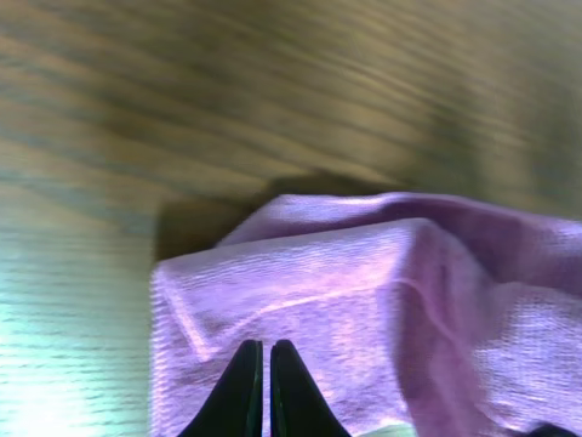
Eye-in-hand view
Which one's further back, the surface at 521,200 or the surface at 146,243? surface at 521,200
Of the surface at 69,351 and the surface at 574,247, which sits deeper in the scene? surface at 574,247
How far into the scene is the surface at 400,304, counting from the camera? (Unit: centimeters) Leave out the unit. 21.2
What distance is there between the surface at 574,247 and the surface at 69,351? (Unit: centimeters) Leave out the unit. 24.7
Depth to the surface at 53,214, please. (Unit: centimeters) Leave out the unit. 13.7
Estimate depth: the surface at 205,282. (Unit: centimeters) Leave out the unit. 15.9
how far away is the surface at 521,200 from the surface at 53,214
(Unit: centimeters) Leave out the unit. 26.6
